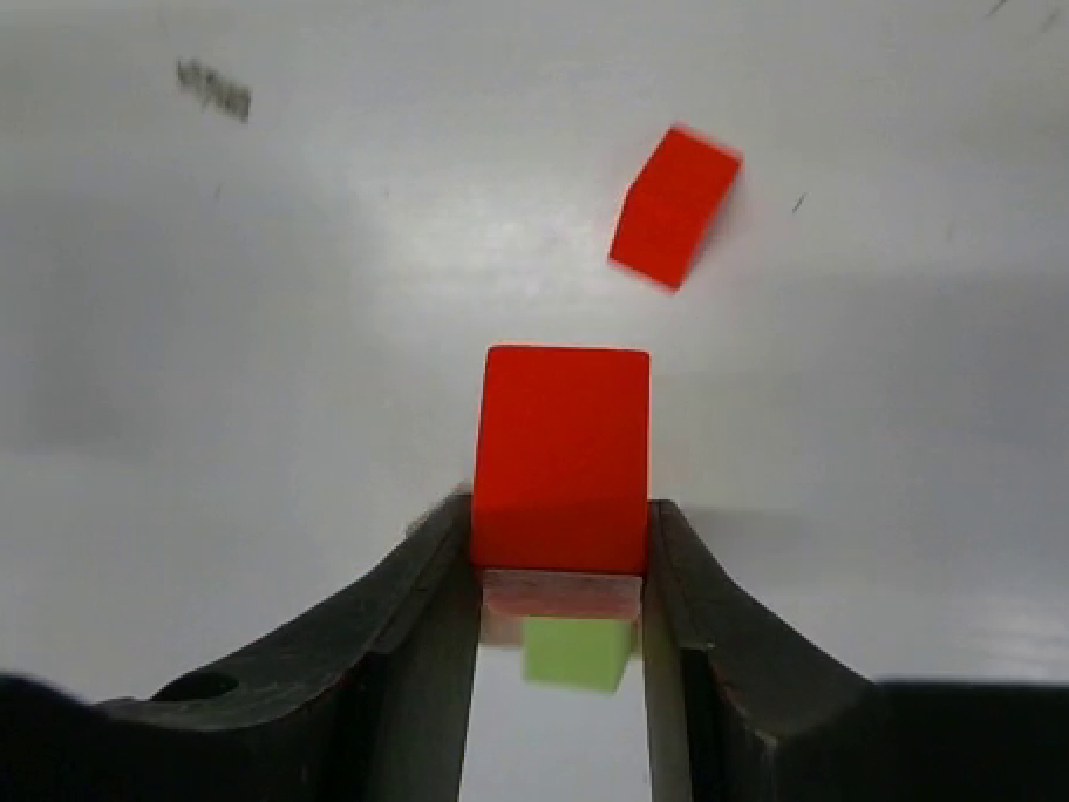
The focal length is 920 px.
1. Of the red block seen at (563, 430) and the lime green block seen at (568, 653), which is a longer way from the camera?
lime green block
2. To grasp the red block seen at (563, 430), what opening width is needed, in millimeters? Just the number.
24
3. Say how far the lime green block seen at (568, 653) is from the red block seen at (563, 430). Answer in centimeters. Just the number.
12
